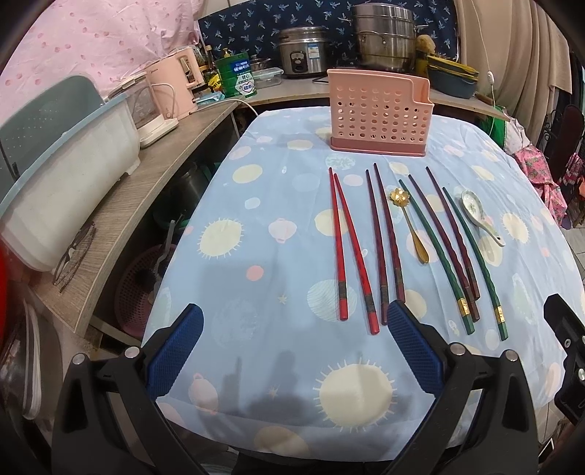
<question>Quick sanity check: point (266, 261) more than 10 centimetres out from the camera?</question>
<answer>Yep.</answer>
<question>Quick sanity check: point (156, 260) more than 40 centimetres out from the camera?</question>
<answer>Yep.</answer>
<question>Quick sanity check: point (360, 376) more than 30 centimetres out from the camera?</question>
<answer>Nope.</answer>
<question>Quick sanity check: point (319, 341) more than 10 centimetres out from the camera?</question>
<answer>Yep.</answer>
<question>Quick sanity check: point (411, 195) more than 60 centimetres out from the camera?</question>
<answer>Nope.</answer>
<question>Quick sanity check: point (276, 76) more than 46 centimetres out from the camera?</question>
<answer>Yep.</answer>
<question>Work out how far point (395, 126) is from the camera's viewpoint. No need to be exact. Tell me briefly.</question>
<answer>It's 32 centimetres away.</answer>
